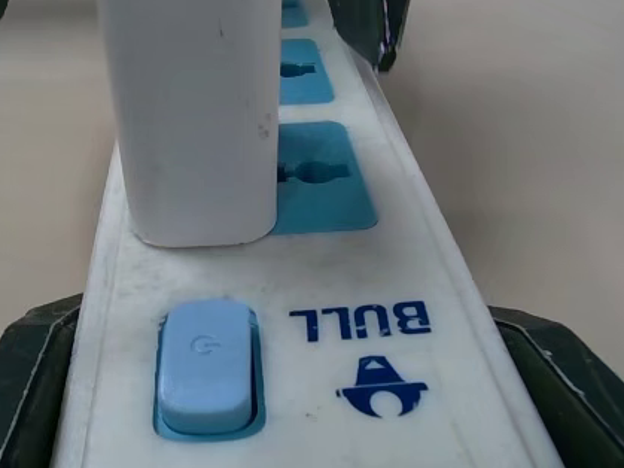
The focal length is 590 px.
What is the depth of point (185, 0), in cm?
6.8
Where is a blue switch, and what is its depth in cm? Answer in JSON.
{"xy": [203, 365], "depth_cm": 6.9}
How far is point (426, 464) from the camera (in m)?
0.063
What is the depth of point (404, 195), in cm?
9.7
